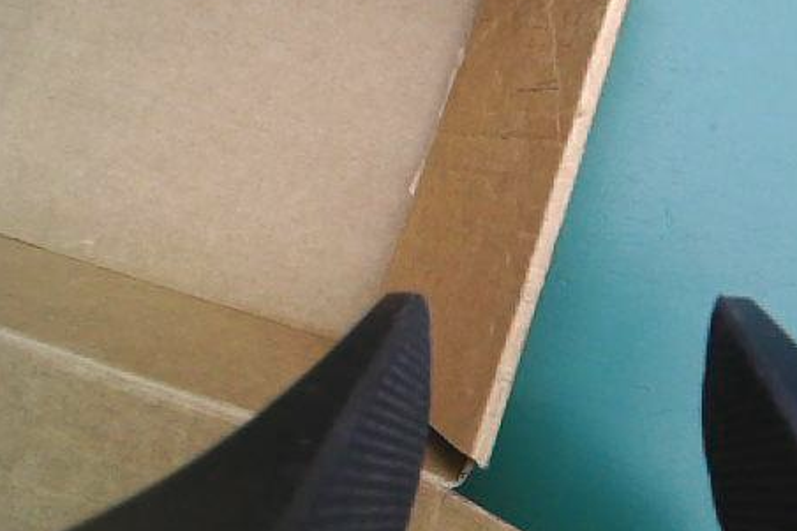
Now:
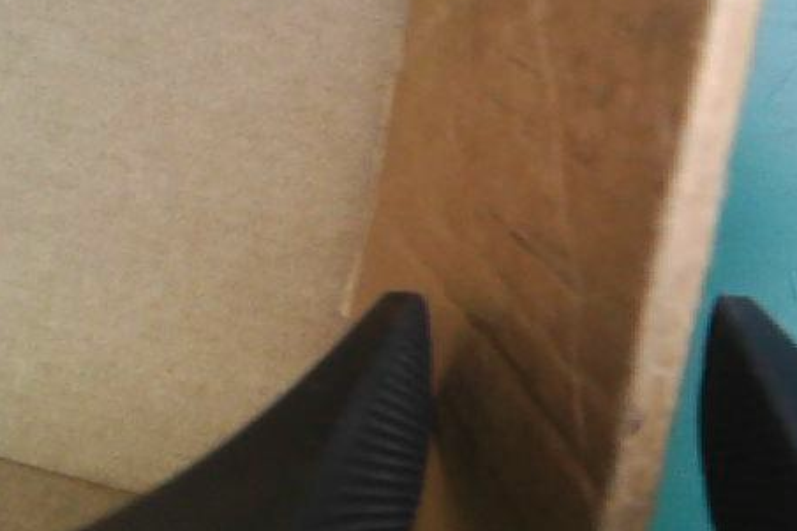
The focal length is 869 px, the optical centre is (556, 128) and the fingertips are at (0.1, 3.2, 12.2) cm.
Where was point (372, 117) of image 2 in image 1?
[442, 100]
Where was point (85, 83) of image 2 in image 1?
[284, 73]
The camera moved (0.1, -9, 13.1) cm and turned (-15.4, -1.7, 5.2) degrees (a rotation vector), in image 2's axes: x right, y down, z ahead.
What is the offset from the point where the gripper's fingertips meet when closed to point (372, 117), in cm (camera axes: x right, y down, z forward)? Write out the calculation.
Match in image 1: (442, 100)
Lens distortion: small
With the camera's turn undone = (442, 100) rotated by (15.4, 1.7, -5.2) degrees = (451, -131)
Parallax in y = -131 - 117 = -248 px
Pixels from centre = -131 - 128 = -259 px
Depth = (focal length * move down - pixels from centre * move ahead) / parallax = (869 * (-9) - (-259) * 13.1) / (-248) = (-7821 - (-3392.9)) / (-248) = -4428.1 / (-248) = 17.9 cm
Right of the camera = (x - centre x) * depth / focal length = (372 - 556) * 17.9 / 869 = -3.8 cm
Down from the camera = (y - centre y) * depth / focal length = (117 - 128) * 17.9 / 869 = -0.2 cm
From the fingertips = (right, down, depth) - fingertips = (-3.8, -0.2, 17.9) - (0.1, 3.2, 12.2) = (-3.9, -3.4, 5.7) cm
Between the fingers? no
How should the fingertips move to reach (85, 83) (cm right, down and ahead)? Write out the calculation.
Match in image 1: (284, 73)
Lens distortion: small
With the camera's turn undone = (284, 73) rotated by (15.4, 1.7, -5.2) degrees = (284, -144)
Parallax in y = -144 - 83 = -227 px
Pixels from centre = -144 - 128 = -272 px
Depth = (focal length * move down - pixels from centre * move ahead) / parallax = (869 * (-9) - (-272) * 13.1) / (-227) = (-7821 - (-3563.2)) / (-227) = -4257.8 / (-227) = 18.8 cm
Right of the camera = (x - centre x) * depth / focal length = (85 - 556) * 18.8 / 869 = -10.2 cm
Down from the camera = (y - centre y) * depth / focal length = (83 - 128) * 18.8 / 869 = -1.0 cm
From the fingertips = (right, down, depth) - fingertips = (-10.2, -1.0, 18.8) - (0.1, 3.2, 12.2) = (-10.3, -4.2, 6.6) cm
Between the fingers? no
